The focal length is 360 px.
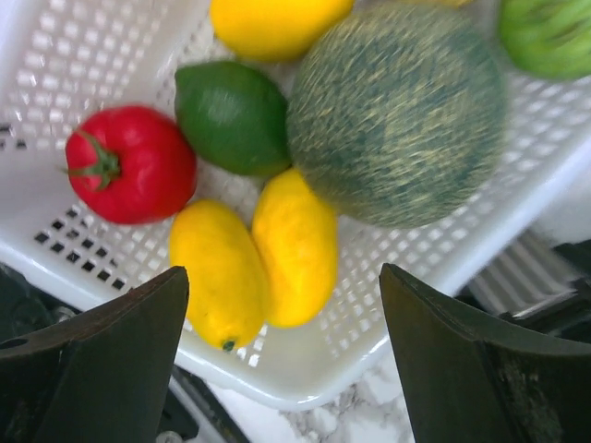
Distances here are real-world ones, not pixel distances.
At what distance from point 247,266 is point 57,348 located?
0.493 ft

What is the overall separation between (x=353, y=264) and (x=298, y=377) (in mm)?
90

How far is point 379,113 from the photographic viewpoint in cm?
15.6

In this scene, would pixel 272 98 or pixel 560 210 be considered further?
pixel 560 210

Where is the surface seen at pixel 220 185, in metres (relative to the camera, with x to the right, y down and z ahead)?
(-0.062, -0.030, 0.288)

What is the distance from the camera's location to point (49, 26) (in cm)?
16.7

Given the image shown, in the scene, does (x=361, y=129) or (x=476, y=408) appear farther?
(x=361, y=129)

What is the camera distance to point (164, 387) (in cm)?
12.2

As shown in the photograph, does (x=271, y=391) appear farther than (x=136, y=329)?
Yes

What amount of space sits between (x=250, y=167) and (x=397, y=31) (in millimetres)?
115

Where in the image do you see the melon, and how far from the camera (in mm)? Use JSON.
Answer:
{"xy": [397, 115], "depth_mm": 153}

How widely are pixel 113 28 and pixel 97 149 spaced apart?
0.224 ft

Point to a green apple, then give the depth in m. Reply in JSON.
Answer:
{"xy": [549, 32], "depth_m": 0.165}

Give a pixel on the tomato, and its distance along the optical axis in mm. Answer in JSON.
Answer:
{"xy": [129, 164], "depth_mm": 213}

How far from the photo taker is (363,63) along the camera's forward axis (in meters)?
0.159

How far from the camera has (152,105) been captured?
0.869 ft

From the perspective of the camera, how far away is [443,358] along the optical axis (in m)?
0.085

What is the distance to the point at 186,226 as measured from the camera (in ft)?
0.753

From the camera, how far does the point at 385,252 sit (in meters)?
0.258

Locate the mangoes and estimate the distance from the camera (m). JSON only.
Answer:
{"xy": [295, 245], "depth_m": 0.238}

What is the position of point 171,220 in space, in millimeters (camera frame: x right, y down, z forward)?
(-88, -2, 253)
